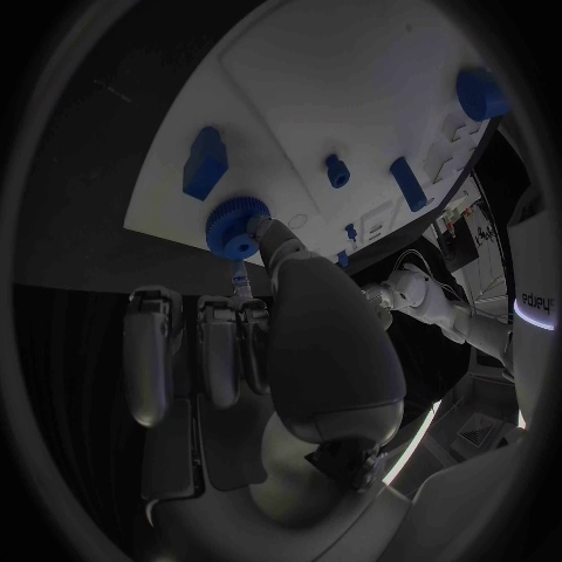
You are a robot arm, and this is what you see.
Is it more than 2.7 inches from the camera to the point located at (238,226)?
Yes
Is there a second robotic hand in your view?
Yes, another robotic hand is visible on the right.
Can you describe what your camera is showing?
A robotic hand is touching a round, toothed blue part on a pale board that holds several other blue parts, with another robotic arm in the background.
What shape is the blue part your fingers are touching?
Round, with a toothed edge.
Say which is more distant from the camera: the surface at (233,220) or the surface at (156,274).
The surface at (156,274)
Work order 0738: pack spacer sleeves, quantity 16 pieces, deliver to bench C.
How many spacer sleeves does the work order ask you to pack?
The work order asks for 16 pieces.
